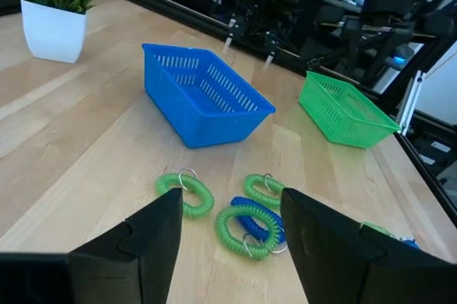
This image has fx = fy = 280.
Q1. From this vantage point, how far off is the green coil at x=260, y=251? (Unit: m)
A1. 0.240 m from the camera.

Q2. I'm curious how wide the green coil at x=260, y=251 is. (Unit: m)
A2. Something like 0.059 m.

